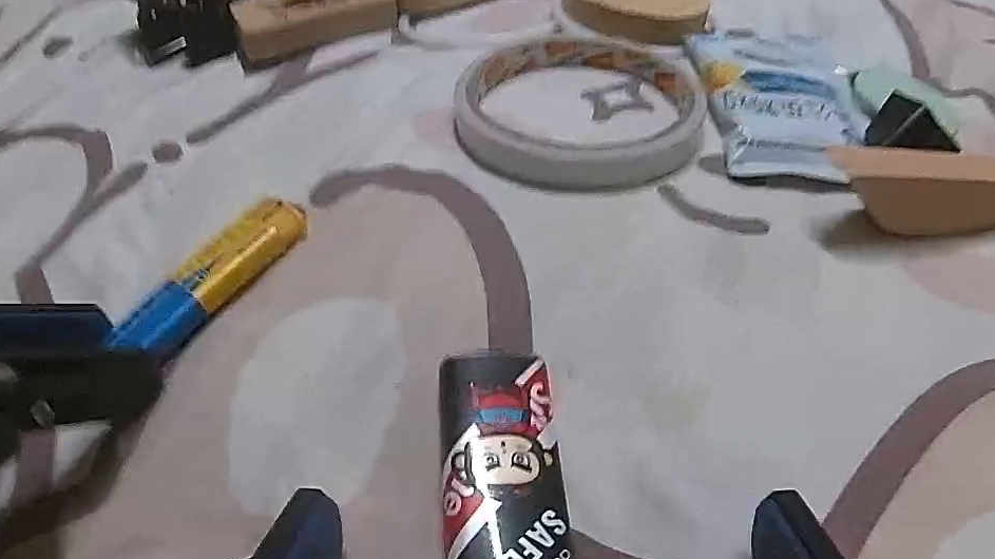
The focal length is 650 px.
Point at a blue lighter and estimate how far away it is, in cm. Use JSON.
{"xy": [218, 278], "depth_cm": 16.1}
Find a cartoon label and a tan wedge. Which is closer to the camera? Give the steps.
Cartoon label: at (514, 553), depth ~ 11.5 cm
Tan wedge: at (931, 199), depth ~ 17.9 cm
Compare the depths: 11.5 < 17.9
Closer: cartoon label
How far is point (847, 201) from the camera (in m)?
0.197
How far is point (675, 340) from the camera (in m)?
0.161
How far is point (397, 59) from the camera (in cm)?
25.2
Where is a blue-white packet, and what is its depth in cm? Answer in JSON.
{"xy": [778, 104], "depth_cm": 21.8}
